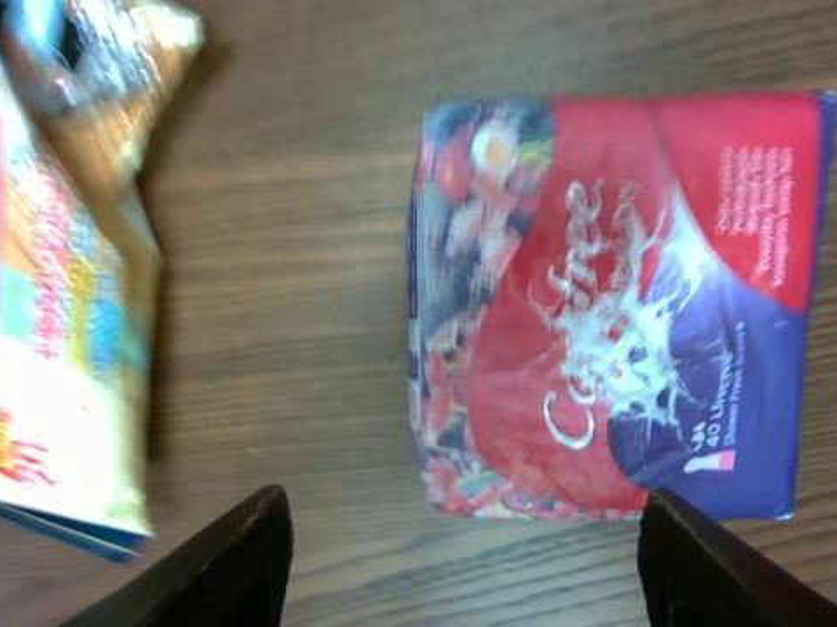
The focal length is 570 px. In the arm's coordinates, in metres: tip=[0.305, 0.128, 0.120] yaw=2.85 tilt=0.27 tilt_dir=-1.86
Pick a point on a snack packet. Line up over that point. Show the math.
Snack packet: pixel (35, 263)
Going straight down, the gripper lands at: (463, 390)
Gap right in the picture ≈ -0.135 m
Gap up in the picture ≈ 0.035 m
Picture right, in the arm's axes = (cos(yaw), sin(yaw)) = (cos(2.85), sin(2.85)) = (-0.958, 0.287)
Picture up, in the arm's axes = (-sin(yaw), cos(yaw)) = (-0.287, -0.958)
Move = gap right × picture right + gap up × picture up = -0.135 × (-0.958, 0.287) + 0.035 × (-0.287, -0.958) = (0.119, -0.072) m
New position = tip + move = (0.305, 0.128) + (0.119, -0.072) = (0.424, 0.056) m
Distance to move = √(0.119² + (-0.072)²) = 0.139 m
Lined up before the move (within 0.02 m)? 0.139 ≥ 0.02, so no
